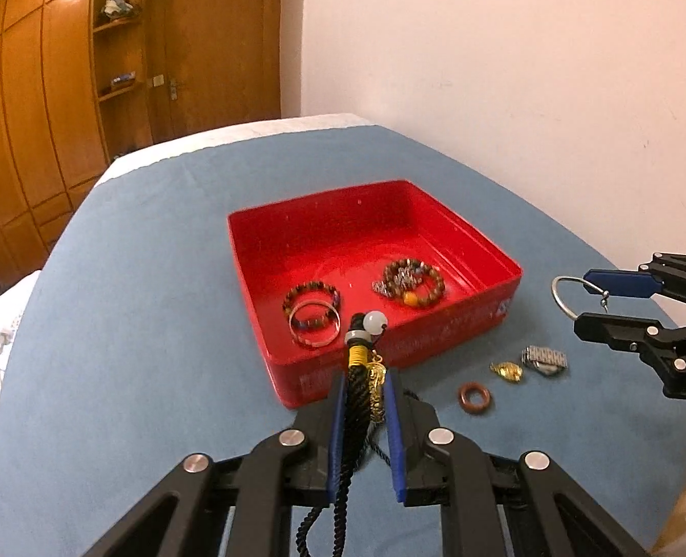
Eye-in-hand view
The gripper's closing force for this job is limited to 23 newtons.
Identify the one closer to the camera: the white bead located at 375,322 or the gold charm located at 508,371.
white bead
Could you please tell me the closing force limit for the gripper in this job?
The gripper's closing force limit is 23 newtons.
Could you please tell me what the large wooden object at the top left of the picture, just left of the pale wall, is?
It is a wooden door with a handle.
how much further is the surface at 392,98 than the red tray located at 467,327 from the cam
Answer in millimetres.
726
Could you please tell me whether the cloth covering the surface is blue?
Yes, the cloth covering the surface is blue.
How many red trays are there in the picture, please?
There is one red tray.
